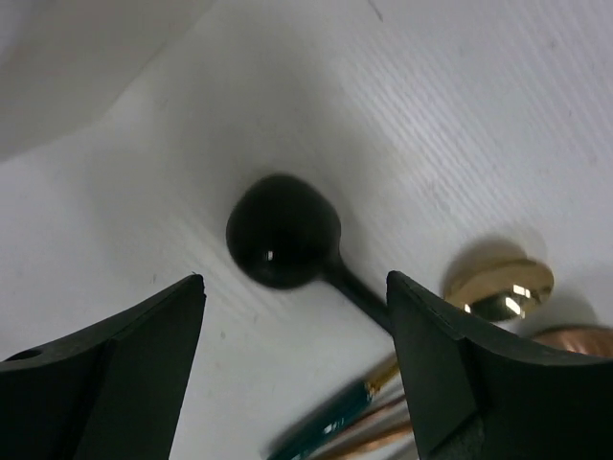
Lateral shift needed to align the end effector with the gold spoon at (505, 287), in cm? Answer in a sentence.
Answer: In the left-right direction, the gold spoon at (505, 287) is displaced from the claw by 8.8 cm to the right.
